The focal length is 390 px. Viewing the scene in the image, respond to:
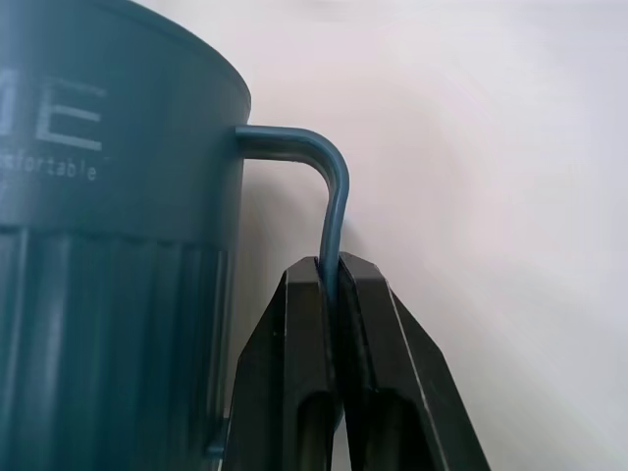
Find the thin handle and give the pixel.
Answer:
(329, 210)

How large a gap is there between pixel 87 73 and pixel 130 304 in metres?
0.041

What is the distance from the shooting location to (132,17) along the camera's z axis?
0.071 meters

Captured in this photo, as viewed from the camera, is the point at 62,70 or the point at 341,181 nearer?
the point at 62,70

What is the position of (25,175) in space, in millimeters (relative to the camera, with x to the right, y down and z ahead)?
(-45, -9, 61)

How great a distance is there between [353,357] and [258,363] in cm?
1.6

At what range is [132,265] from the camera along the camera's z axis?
68 mm

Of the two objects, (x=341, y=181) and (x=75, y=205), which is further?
(x=341, y=181)

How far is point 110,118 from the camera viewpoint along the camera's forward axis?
6.7 centimetres

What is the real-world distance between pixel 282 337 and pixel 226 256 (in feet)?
0.079

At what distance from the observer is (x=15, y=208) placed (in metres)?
0.060

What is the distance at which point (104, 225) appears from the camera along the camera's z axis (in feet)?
0.216

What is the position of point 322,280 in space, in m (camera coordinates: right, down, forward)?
(0.003, 0.010, 0.084)

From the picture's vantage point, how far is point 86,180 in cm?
6.5

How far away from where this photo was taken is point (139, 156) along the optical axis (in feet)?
0.230

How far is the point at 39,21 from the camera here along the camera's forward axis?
63 millimetres
